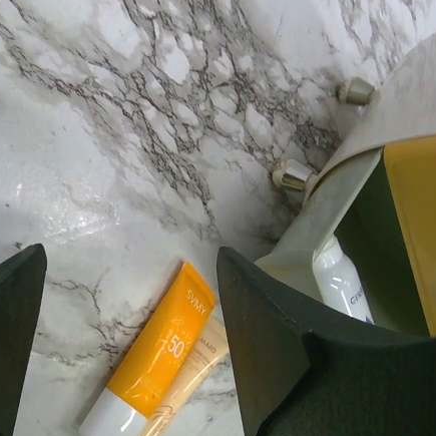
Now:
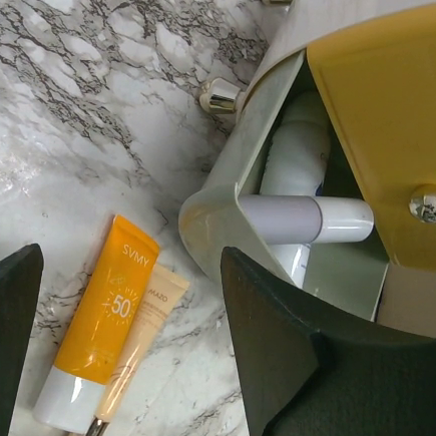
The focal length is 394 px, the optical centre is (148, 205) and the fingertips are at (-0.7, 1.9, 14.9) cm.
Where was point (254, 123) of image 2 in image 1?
[324, 208]
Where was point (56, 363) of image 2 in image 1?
[109, 386]
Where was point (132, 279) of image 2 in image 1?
[189, 323]
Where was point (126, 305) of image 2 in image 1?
[180, 346]
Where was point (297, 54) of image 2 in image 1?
[373, 152]
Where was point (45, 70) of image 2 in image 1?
[154, 126]
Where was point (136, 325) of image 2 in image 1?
[184, 369]
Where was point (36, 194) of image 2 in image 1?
[124, 228]
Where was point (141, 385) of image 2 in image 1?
[176, 432]
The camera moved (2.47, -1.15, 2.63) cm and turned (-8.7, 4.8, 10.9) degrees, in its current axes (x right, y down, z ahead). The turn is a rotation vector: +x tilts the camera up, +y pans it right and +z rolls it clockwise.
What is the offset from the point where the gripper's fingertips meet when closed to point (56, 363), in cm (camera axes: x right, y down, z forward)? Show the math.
In image 1: (109, 386)
Lens distortion: small
Without the rotation = (109, 386) rotated by (8.7, -4.8, -10.9) degrees = (107, 326)
Disparity in x = 107 - 56 = 51 px
Pixels from centre = 107 - 148 = -41 px
Depth = (focal length * move right - pixels from centre * move ahead) / disparity = (394 * 2.47 - (-41) * 2.63) / 51 = (973.18 - (-107.83)) / 51 = 1081.01 / 51 = 21.2 cm
Right of the camera = (x - centre x) * depth / focal length = (56 - 148) * 21.2 / 394 = -5.0 cm
Down from the camera = (y - centre y) * depth / focal length = (363 - 205) * 21.2 / 394 = 8.5 cm
From the fingertips = (right, down, depth) - fingertips = (-5.0, 8.5, 21.2) - (-0.7, 1.9, 14.9) = (-4.3, 6.6, 6.3) cm
Between the fingers? no
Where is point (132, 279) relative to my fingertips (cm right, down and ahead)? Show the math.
In image 1: (189, 323)
Lens distortion: small
Without the rotation = (189, 323) rotated by (8.7, -4.8, -10.9) degrees = (170, 254)
Disparity in x = 170 - 132 = 38 px
Pixels from centre = 170 - 148 = 22 px
Depth = (focal length * move right - pixels from centre * move ahead) / disparity = (394 * 2.47 - 22 * 2.63) / 38 = (973.18 - 57.86) / 38 = 915.32 / 38 = 24.1 cm
Right of the camera = (x - centre x) * depth / focal length = (132 - 148) * 24.1 / 394 = -1.0 cm
Down from the camera = (y - centre y) * depth / focal length = (279 - 205) * 24.1 / 394 = 4.5 cm
From the fingertips = (right, down, depth) - fingertips = (-1.0, 4.5, 24.1) - (-0.7, 1.9, 14.9) = (-0.3, 2.6, 9.2) cm
Between the fingers? no
